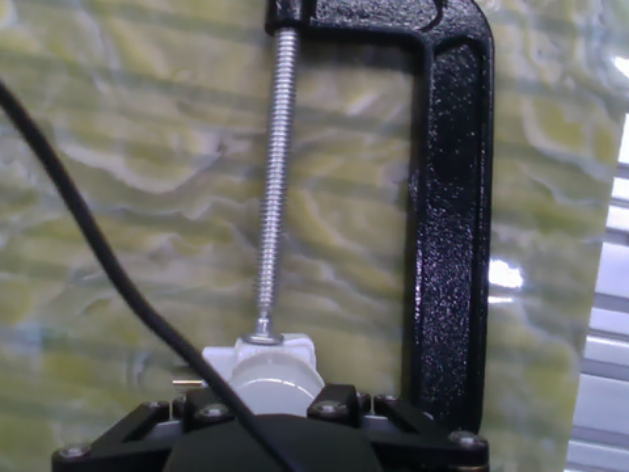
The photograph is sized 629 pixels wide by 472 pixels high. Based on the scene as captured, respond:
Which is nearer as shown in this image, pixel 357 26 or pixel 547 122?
pixel 357 26

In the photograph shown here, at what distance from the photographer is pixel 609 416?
35.9 centimetres

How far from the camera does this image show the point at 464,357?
13.34 inches

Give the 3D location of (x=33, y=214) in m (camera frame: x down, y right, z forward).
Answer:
(-0.013, -0.163, 0.337)

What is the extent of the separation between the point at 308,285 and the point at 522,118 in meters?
0.160

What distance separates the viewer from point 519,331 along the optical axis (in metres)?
0.355

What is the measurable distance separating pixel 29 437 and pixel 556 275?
31.9cm

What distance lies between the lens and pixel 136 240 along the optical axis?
340 millimetres

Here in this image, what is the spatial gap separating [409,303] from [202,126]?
15.9cm

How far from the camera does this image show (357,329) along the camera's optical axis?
1.143 ft

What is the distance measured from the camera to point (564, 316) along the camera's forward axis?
1.171 ft

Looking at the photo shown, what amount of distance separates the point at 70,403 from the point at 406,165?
0.239 meters

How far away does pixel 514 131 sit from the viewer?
358mm

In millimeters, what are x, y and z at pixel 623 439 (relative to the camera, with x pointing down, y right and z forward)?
(119, 180, 359)

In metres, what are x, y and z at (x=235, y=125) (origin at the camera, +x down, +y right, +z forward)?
(-0.065, -0.047, 0.347)

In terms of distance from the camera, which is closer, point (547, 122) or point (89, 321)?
point (89, 321)

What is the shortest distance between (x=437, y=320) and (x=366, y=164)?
9.8cm

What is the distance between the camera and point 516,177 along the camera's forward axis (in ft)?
1.172

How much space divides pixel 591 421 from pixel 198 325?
9.30 inches

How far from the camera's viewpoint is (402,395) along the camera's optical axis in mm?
343
